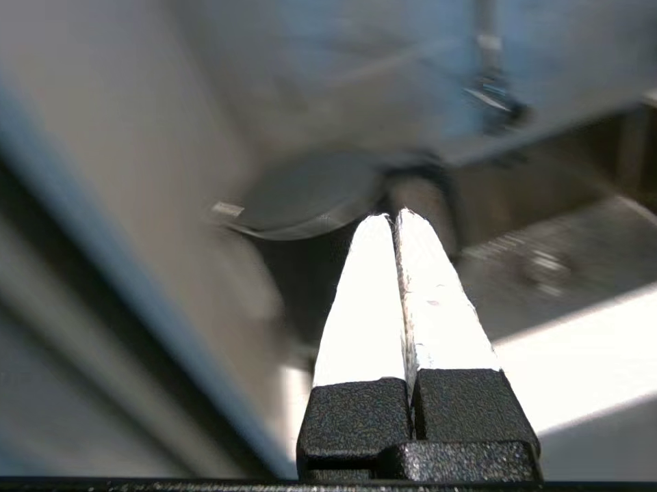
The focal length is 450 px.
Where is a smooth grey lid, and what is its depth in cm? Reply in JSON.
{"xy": [322, 186], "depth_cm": 35.7}
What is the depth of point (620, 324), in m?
0.454
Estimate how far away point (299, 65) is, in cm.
69.6
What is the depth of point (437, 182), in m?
0.375
